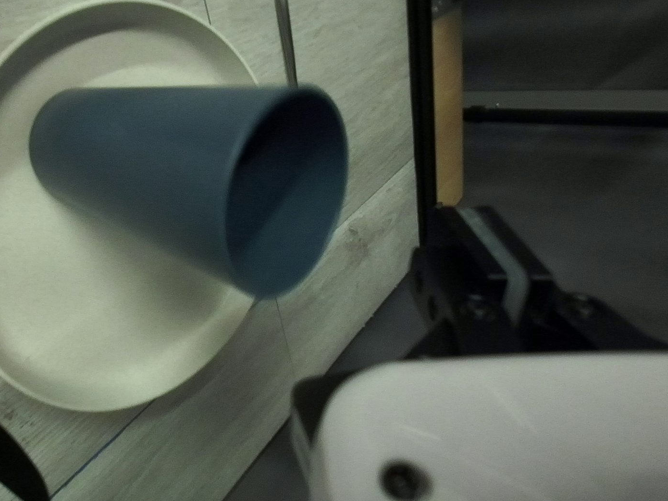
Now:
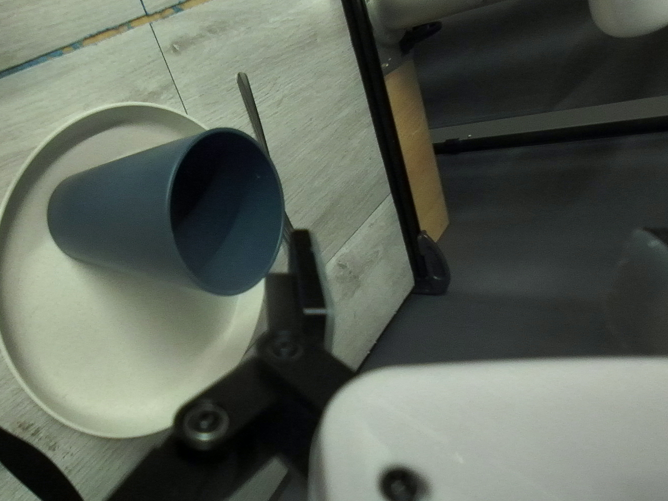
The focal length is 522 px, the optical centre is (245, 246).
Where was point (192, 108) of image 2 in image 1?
[218, 22]
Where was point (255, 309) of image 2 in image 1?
hidden
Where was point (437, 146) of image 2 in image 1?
[465, 111]
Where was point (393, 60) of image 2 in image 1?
[443, 5]
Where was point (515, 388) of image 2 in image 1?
on the gripper
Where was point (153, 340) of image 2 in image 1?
[140, 298]
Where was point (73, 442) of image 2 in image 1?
[33, 410]
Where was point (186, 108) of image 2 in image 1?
[211, 20]
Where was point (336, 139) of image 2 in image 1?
[369, 87]
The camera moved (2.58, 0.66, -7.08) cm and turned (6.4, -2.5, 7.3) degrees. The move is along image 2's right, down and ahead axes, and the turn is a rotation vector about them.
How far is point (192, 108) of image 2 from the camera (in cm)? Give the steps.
Same point in image 1: (218, 22)
Lens distortion: small
Corrected for the turn = (218, 22) rotated by (-6.4, 2.5, -7.3) degrees = (218, 92)
Disparity in x = 218 − 192 = 26 px
Pixels from centre = 218 − 245 = -27 px
Depth = (focal length × move right − pixels from centre × move ahead) / disparity = (522 × 2.58 − (-27) × (-7.08)) / 26 = (1346.76 − 191.16) / 26 = 1155.6 / 26 = 44.4 cm
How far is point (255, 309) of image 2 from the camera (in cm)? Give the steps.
Same point in image 1: hidden, so can't triangulate
Depth ≈ 48.4 cm
